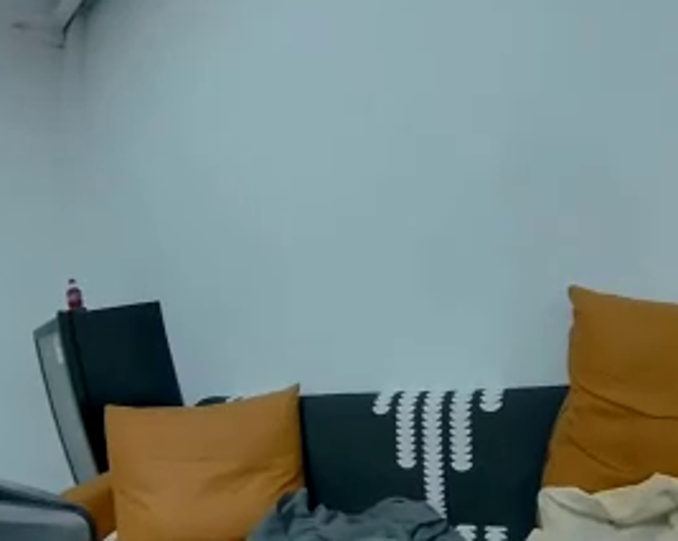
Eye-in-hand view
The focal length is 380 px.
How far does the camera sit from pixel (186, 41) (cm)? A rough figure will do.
131 cm
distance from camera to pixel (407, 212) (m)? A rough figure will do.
0.84 m
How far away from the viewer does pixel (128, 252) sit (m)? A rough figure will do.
1.55 m
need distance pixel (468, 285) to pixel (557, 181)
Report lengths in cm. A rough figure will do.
27 cm
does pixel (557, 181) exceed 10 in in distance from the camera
Yes
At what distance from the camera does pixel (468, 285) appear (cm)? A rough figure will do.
76 cm
